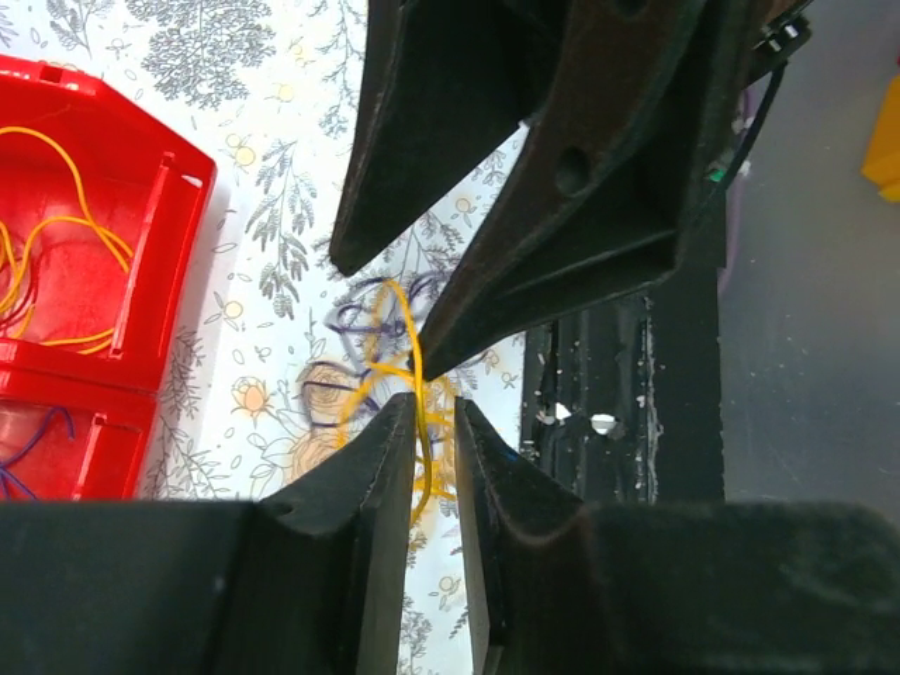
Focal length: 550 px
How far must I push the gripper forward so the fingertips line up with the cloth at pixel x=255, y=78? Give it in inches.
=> Roughly 9 in ahead of the tips.
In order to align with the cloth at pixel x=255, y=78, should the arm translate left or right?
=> From what I can see, left.
